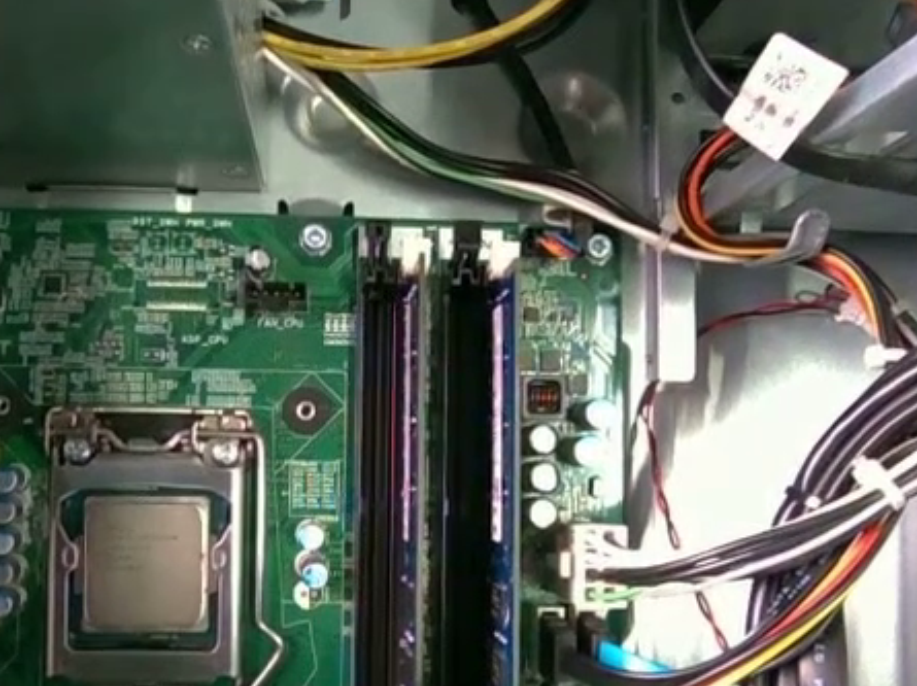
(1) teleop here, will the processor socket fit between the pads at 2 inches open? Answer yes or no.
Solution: yes
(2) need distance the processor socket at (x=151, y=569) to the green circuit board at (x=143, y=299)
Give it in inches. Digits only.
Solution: 2.6
